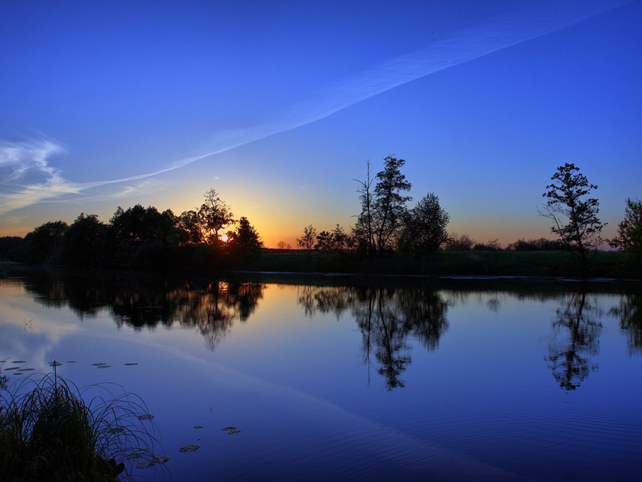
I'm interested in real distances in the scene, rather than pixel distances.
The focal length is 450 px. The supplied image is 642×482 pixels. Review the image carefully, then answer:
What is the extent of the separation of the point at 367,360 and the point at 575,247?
33.1 m

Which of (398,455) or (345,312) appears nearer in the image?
(398,455)

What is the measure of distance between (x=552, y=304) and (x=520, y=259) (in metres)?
26.1

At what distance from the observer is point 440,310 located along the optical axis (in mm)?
16223

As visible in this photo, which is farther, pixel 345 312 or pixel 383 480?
pixel 345 312

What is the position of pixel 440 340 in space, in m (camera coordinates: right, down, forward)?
(2.93, 2.43, 10.92)

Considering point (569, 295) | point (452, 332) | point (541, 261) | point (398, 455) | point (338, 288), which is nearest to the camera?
point (398, 455)

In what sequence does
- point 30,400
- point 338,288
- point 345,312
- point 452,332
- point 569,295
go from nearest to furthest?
point 30,400 → point 452,332 → point 345,312 → point 569,295 → point 338,288

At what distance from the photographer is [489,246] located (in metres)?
65.5

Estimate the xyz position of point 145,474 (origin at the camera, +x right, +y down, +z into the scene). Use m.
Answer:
(-1.63, 2.17, 4.22)

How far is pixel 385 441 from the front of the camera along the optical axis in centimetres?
498

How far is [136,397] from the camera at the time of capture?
250 inches

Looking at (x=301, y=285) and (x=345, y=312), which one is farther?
(x=301, y=285)

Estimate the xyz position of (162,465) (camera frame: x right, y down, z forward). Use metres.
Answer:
(-1.54, 2.17, 4.40)

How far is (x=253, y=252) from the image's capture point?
58022mm

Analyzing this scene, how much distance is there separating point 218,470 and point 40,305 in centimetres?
1575

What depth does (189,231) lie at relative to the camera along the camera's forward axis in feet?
191

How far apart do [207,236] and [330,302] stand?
42.4 m

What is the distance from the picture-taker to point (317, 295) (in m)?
22.5

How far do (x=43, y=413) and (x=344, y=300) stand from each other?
16.6 m

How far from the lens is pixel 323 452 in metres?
4.69

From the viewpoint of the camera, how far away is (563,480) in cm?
414

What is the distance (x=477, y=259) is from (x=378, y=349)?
3510cm
